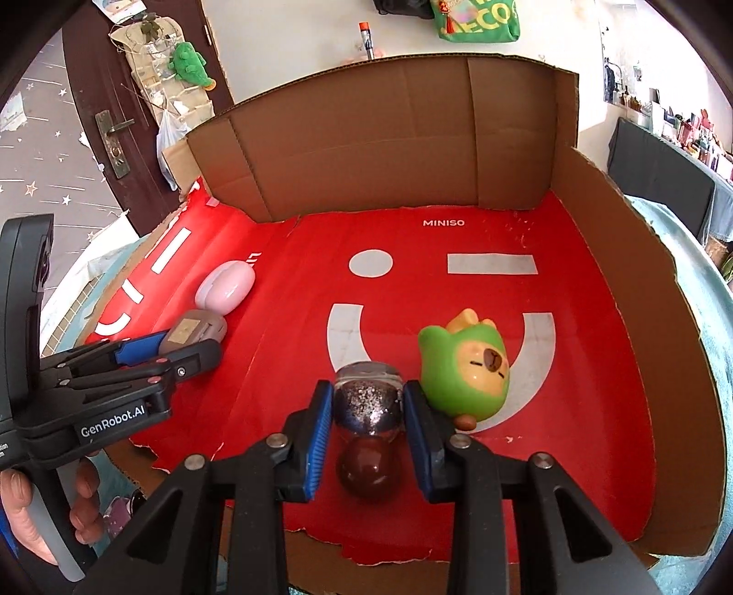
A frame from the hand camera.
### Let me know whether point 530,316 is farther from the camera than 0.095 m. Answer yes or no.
Yes

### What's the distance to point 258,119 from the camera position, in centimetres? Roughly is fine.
19 cm

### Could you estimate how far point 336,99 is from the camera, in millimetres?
172 mm

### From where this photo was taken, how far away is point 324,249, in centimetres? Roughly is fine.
23 cm

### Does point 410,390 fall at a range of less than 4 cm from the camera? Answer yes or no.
No

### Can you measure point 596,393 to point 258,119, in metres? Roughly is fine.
0.32 m

